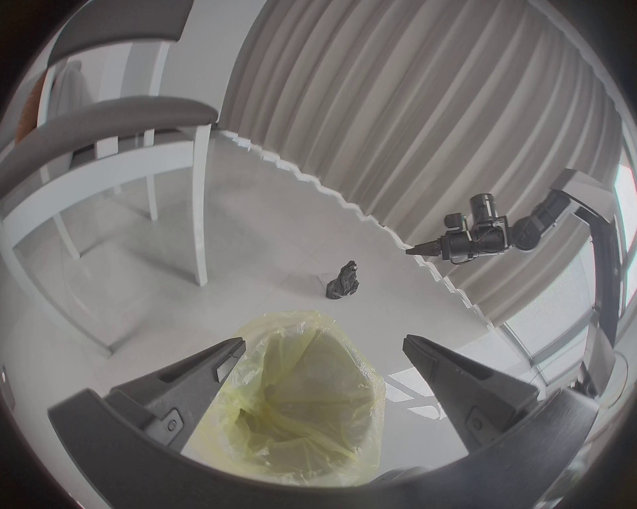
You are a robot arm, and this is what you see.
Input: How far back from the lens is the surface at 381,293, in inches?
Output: 30.2 in.
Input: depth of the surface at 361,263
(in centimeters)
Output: The depth is 85.9 cm.
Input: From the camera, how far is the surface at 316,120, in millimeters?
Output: The depth is 1104 mm.
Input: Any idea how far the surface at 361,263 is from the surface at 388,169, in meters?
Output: About 0.699 m.
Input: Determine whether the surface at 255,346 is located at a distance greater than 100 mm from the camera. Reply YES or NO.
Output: YES
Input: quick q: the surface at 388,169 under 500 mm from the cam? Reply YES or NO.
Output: NO
